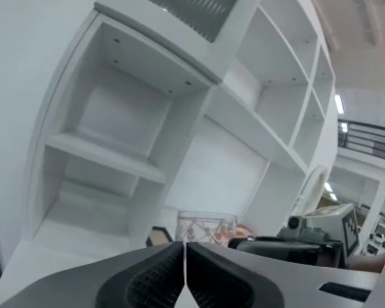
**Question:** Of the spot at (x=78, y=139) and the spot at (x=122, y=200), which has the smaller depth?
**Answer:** the spot at (x=78, y=139)

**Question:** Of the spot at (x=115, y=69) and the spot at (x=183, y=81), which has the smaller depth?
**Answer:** the spot at (x=183, y=81)

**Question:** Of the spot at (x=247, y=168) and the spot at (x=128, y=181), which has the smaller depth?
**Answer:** the spot at (x=128, y=181)

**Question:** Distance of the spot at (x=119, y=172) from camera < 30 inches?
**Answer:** yes

